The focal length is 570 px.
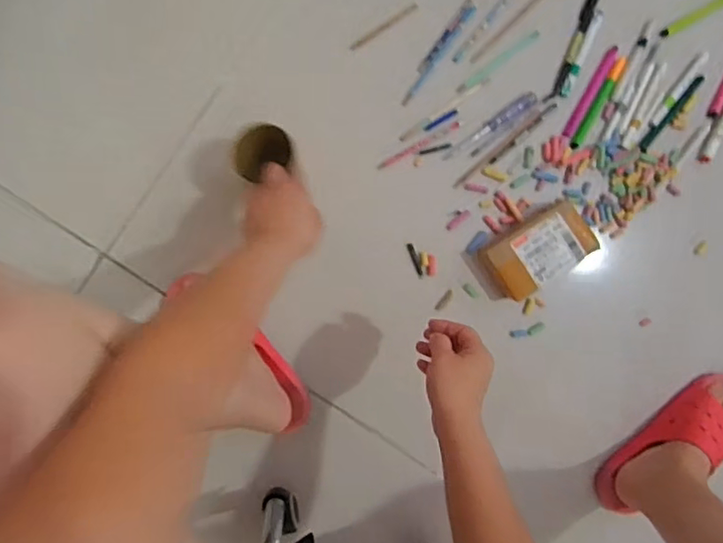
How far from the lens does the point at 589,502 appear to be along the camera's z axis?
0.818 m

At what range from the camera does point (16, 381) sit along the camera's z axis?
12.23 inches

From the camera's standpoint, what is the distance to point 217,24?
0.778m

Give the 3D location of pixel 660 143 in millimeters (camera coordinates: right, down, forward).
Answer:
(434, -185, 823)

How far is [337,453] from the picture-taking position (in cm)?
78.6

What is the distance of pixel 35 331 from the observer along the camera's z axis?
1.099ft

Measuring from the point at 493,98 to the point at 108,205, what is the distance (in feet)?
1.818

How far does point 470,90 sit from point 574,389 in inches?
17.50

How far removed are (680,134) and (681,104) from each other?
0.139ft

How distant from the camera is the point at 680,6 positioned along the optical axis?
0.804 meters

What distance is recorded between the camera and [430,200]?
31.07 inches

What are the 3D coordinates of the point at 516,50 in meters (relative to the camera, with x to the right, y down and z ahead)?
(0.218, -0.309, 0.797)

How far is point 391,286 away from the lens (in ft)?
2.617

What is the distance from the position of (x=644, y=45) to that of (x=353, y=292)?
1.792 ft

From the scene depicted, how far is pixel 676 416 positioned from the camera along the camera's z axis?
81.3 cm

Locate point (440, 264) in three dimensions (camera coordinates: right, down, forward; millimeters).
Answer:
(110, -9, 792)

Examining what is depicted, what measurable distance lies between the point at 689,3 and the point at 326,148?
554 mm

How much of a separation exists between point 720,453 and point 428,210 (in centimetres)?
51.5
